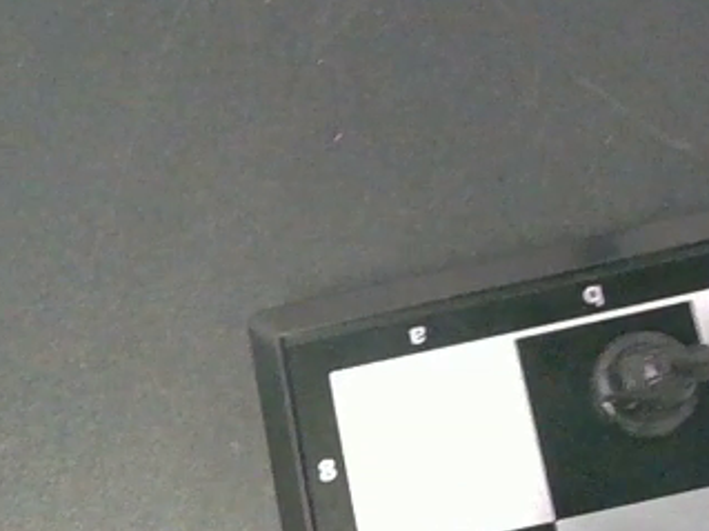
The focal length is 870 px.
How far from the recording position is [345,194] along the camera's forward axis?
0.177 meters

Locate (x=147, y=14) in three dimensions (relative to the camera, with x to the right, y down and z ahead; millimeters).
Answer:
(-44, -54, 196)

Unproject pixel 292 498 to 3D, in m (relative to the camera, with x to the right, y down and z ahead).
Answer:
(-0.010, 0.040, 0.149)

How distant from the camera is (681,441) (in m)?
0.139

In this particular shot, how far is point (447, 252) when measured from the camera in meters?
0.170

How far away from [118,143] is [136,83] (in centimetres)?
1.4

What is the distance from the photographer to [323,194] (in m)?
0.178

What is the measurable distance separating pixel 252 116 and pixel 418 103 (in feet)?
0.114

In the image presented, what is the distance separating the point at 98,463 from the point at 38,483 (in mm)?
12

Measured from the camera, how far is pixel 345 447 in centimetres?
15.0

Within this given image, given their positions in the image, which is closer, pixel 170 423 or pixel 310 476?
pixel 310 476

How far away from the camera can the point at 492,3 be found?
18.2 centimetres

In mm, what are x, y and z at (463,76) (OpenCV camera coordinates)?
(23, -39, 179)

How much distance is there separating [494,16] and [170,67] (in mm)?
69

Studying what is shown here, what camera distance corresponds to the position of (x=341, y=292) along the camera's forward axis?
6.78 inches

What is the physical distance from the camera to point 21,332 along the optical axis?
0.597 feet

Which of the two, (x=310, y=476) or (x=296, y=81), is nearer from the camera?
(x=310, y=476)

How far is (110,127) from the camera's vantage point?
7.49 inches

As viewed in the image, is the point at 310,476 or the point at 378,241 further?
the point at 378,241

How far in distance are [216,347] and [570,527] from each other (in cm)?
7.6

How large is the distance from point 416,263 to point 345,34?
0.172ft
